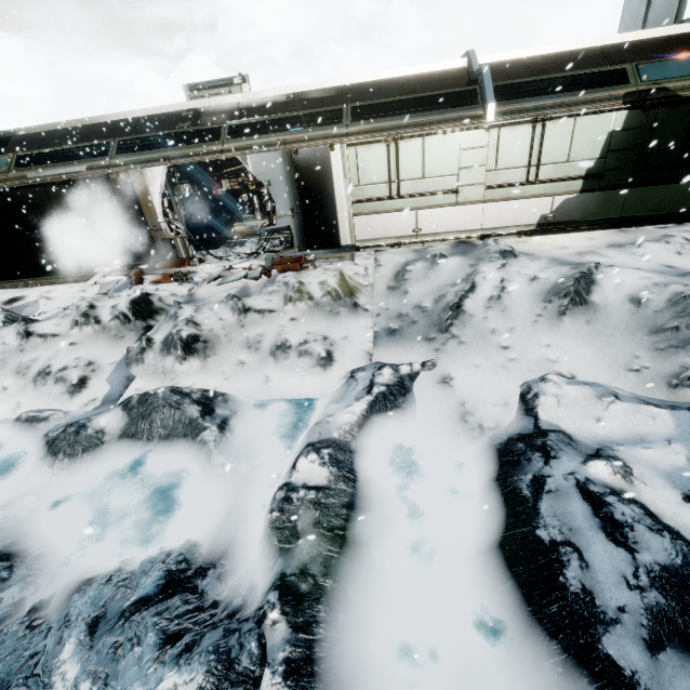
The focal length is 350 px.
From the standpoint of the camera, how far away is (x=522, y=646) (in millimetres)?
2925

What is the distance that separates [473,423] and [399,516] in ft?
5.81

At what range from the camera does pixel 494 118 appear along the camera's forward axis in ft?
29.1

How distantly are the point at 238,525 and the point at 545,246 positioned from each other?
945 cm

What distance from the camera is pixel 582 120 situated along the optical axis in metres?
8.43

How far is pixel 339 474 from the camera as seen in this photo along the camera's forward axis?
14.1 ft

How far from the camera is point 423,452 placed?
4.94 meters

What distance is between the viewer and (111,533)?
4.51 metres

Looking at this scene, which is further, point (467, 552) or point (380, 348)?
point (380, 348)

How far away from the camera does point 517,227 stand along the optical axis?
385 inches

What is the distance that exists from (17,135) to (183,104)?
637 centimetres

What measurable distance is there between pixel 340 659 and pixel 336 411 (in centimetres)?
306

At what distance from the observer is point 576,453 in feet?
13.4

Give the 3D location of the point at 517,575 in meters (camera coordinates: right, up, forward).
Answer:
(1.62, -2.16, 3.24)

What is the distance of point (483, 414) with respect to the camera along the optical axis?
17.0 feet

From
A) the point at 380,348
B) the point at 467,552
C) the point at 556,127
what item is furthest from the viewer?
the point at 556,127

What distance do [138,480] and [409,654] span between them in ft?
14.1

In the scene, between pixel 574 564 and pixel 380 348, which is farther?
pixel 380 348

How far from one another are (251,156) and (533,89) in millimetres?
10948

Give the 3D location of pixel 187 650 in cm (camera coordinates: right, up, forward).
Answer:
(-127, -247, 279)

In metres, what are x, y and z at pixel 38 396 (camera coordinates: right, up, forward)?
(-6.02, -1.01, 6.80)

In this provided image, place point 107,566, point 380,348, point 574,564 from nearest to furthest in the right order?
point 574,564
point 107,566
point 380,348
